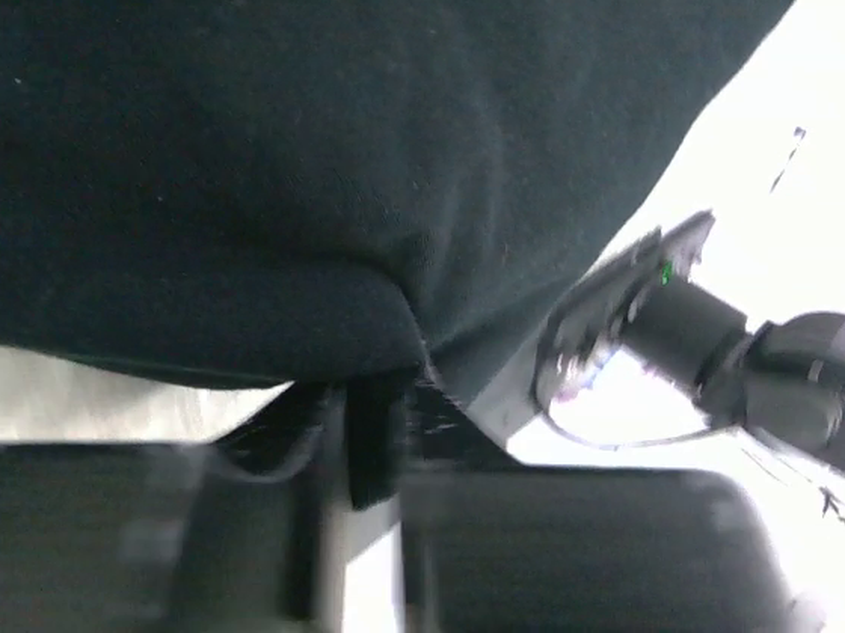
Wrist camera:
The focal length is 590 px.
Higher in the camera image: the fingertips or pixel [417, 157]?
pixel [417, 157]

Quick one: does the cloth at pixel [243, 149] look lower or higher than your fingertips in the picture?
higher

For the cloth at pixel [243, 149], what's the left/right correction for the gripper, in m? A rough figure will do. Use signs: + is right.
-0.03

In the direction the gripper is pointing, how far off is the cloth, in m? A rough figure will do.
0.02

